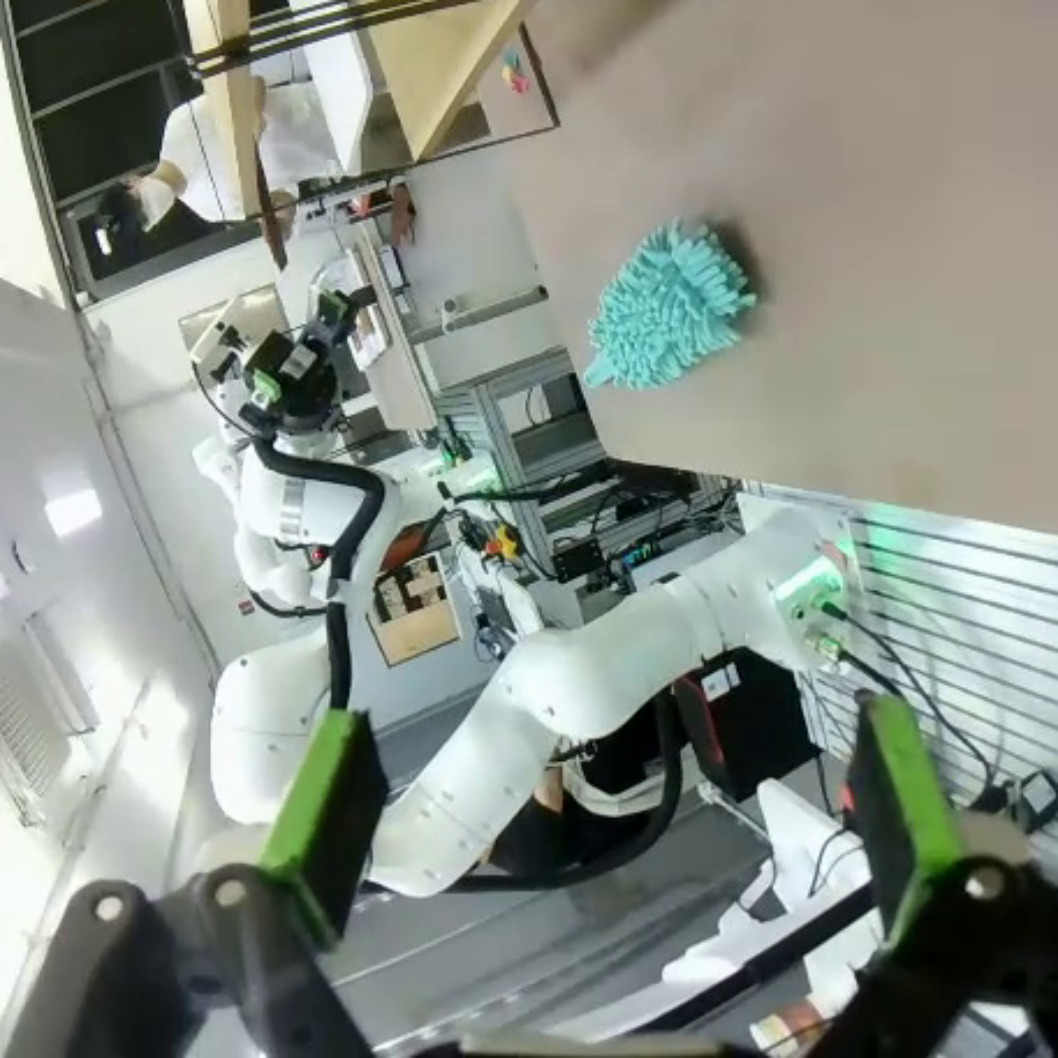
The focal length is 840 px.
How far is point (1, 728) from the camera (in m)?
2.124
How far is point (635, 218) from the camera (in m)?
0.766
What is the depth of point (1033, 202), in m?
0.371
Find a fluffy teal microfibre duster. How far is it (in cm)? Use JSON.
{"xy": [674, 304], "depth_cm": 68.0}
